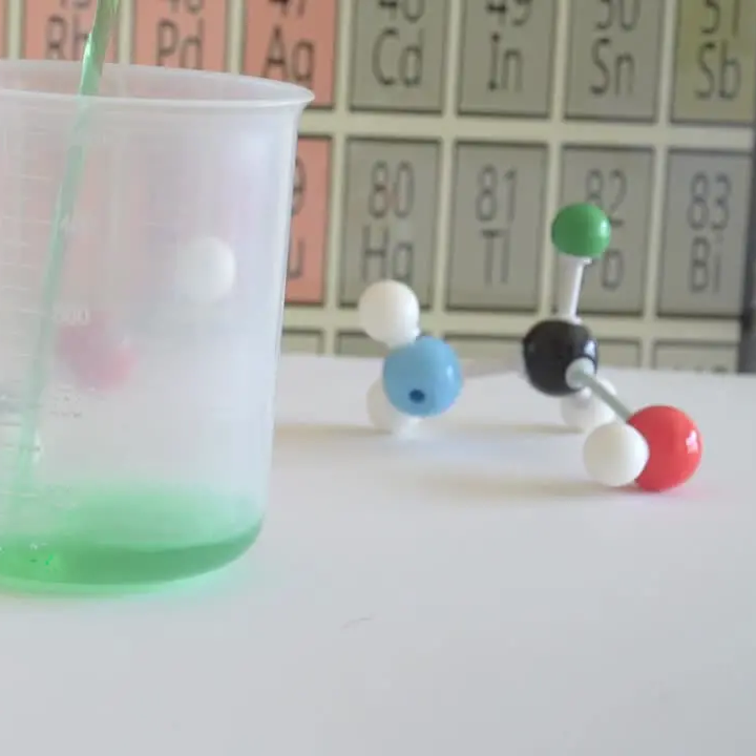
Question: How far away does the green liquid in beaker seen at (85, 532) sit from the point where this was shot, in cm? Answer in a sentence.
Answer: Its depth is about 54 cm.

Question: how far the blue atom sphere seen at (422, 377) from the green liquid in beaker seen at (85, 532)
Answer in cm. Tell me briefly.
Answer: About 20 cm apart.

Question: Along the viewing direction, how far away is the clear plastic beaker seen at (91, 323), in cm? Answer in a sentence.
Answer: It's 54 cm away.

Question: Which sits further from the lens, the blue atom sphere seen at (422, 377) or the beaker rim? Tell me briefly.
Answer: The blue atom sphere, I'd say.

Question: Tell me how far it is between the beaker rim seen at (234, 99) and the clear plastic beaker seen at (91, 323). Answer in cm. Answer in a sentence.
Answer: That's roughly 8 cm.

